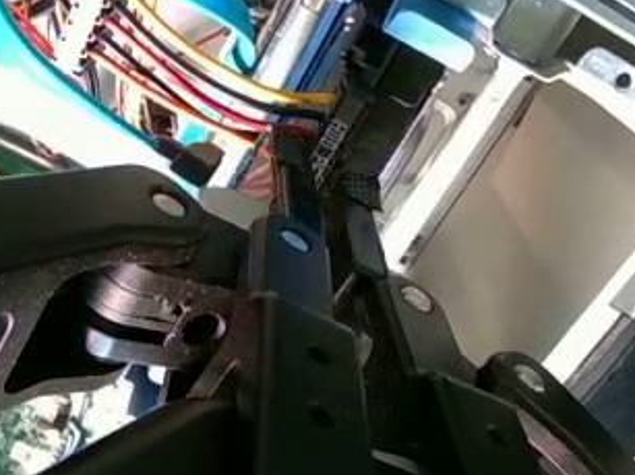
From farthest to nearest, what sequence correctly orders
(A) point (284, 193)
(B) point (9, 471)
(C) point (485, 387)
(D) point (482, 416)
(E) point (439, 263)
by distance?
(B) point (9, 471) → (E) point (439, 263) → (A) point (284, 193) → (C) point (485, 387) → (D) point (482, 416)

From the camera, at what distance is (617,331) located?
0.169m

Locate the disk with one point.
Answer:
(433, 19)

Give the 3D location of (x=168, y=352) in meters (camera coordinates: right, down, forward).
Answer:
(-0.021, 0.016, 0.112)

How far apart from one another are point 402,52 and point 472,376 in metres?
0.069

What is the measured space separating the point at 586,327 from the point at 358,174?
5.6 cm

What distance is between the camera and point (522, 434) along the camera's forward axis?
9.8 cm

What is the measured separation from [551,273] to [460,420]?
0.144 metres

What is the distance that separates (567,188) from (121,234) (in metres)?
0.174

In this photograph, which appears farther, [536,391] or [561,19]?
[561,19]

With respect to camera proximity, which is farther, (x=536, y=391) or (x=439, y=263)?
(x=439, y=263)

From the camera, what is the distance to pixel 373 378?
11.5 cm

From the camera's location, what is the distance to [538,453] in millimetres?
111

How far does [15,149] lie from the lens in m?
0.315

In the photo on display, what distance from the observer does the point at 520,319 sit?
23.7cm

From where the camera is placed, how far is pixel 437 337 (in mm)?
122

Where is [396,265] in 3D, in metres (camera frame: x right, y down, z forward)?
(0.033, 0.012, 0.347)

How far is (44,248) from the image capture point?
9.0cm
